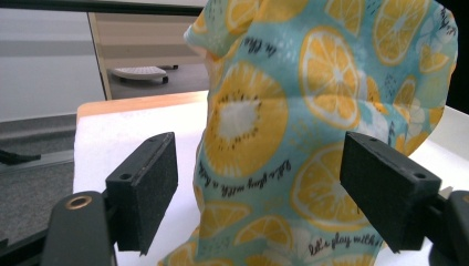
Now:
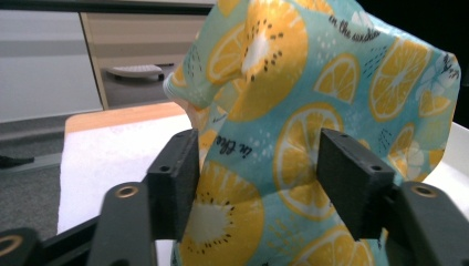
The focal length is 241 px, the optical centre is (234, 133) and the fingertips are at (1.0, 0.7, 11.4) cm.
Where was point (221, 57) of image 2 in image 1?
[239, 1]
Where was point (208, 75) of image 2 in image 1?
[227, 21]
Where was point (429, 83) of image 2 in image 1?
[428, 38]
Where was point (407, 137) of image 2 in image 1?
[409, 92]
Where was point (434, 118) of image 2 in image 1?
[433, 74]
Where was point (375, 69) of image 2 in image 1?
[378, 7]
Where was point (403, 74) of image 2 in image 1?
[403, 20]
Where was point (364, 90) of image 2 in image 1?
[368, 27]
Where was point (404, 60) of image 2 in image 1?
[404, 3]
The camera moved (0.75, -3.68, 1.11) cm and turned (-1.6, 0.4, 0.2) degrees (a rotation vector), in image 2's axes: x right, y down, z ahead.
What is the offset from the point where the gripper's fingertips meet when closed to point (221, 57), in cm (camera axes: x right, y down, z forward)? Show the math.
Same point in image 1: (239, 1)
Lens distortion: small
Without the rotation = (239, 1) rotated by (1.6, -0.4, -0.2) degrees = (237, -8)
Parallax in y = -8 − 57 = -65 px
Pixels from centre = -8 − 133 = -141 px
Depth = (focal length × move down − pixels from centre × move ahead) ÷ parallax = (241 × (-3.68) − (-141) × 1.11) ÷ (-65) = (-886.88 − (-156.51)) ÷ (-65) = -730.37 ÷ (-65) = 11.2 cm
Right of the camera = (x − centre x) × depth ÷ focal length = (221 − 234) × 11.2 ÷ 241 = -0.6 cm
Down from the camera = (y − centre y) × depth ÷ focal length = (57 − 133) × 11.2 ÷ 241 = -3.5 cm
Offset = (right, down, depth) − fingertips = (-0.6, -3.5, 11.2) − (1.0, 0.7, 11.4) = (-1.6, -4.2, -0.2) cm
Between the fingers? no
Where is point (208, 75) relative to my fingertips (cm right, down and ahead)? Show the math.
Same point in image 1: (227, 21)
Lens distortion: small
Without the rotation = (227, 21) rotated by (1.6, -0.4, -0.2) degrees = (225, 13)
Parallax in y = 13 − 75 = -62 px
Pixels from centre = 13 − 133 = -120 px
Depth = (focal length × move down − pixels from centre × move ahead) ÷ parallax = (241 × (-3.68) − (-120) × 1.11) ÷ (-62) = (-886.88 − (-133.2)) ÷ (-62) = -753.68 ÷ (-62) = 12.2 cm
Right of the camera = (x − centre x) × depth ÷ focal length = (208 − 234) × 12.2 ÷ 241 = -1.3 cm
Down from the camera = (y − centre y) × depth ÷ focal length = (75 − 133) × 12.2 ÷ 241 = -2.9 cm
Offset = (right, down, depth) − fingertips = (-1.3, -2.9, 12.2) − (1.0, 0.7, 11.4) = (-2.3, -3.6, 0.8) cm
Between the fingers? no
